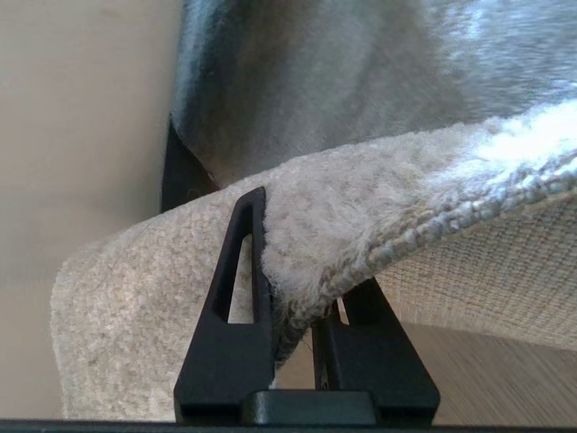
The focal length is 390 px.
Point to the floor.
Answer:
[528,379]

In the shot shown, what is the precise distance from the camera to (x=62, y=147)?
0.261 m

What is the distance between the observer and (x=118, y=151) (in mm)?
295

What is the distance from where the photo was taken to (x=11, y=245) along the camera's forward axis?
0.281 metres

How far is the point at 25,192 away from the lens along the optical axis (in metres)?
0.263

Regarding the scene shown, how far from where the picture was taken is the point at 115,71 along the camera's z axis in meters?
0.251

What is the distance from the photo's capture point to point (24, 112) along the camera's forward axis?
0.752ft

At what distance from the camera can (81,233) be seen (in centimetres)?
32.0

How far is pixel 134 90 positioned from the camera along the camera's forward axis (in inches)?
10.65
